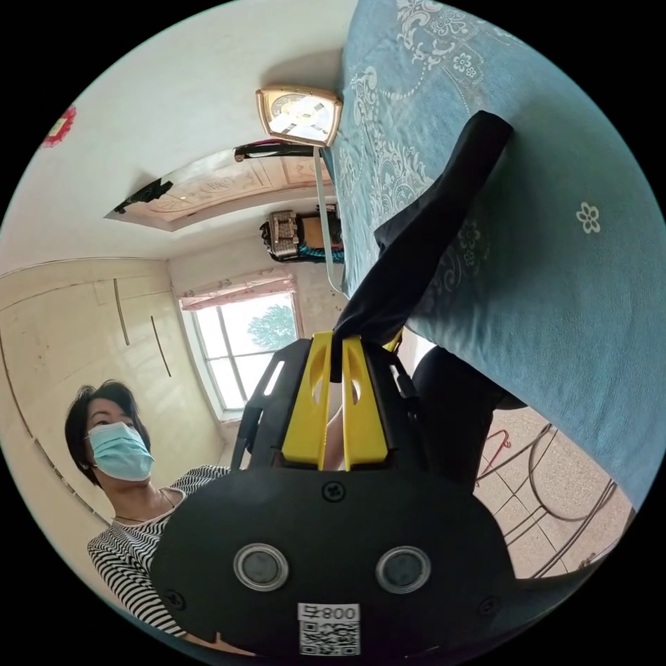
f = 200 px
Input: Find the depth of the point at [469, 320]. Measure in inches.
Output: 9.0 in.
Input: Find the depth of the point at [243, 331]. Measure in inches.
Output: 149.5 in.
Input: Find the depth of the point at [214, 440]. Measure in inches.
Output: 149.4 in.
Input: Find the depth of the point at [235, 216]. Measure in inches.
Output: 84.7 in.
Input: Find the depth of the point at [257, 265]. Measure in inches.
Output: 129.1 in.
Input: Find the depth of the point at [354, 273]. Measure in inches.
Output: 37.0 in.
